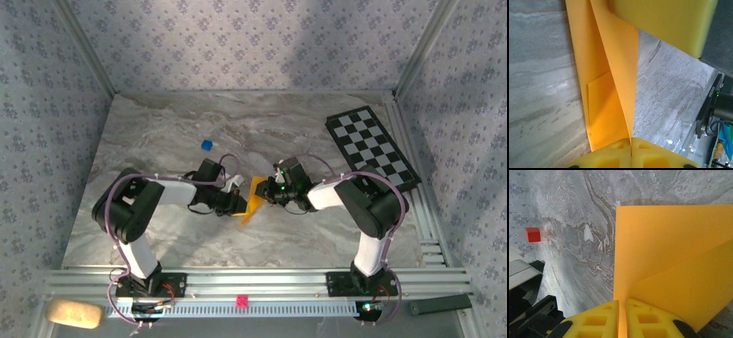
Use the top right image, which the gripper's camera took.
Give me the fingertip distance to the paper @ column 610, row 89. Tell me briefly.
The separation between the fingertips and the paper @ column 610, row 89 measures 0.034 metres.
